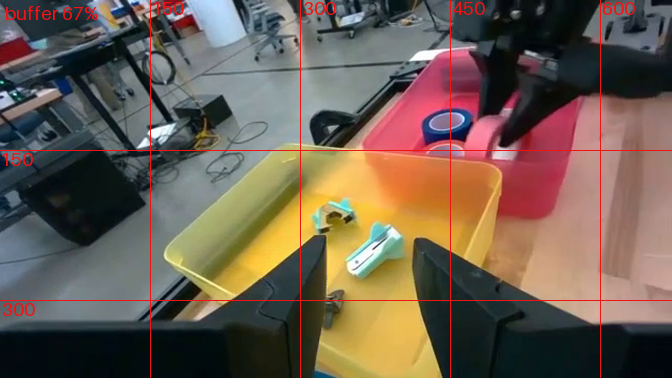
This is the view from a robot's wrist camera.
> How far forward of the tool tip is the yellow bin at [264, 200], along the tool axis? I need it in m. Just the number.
0.278
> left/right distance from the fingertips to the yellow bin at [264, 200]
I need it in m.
left by 0.099
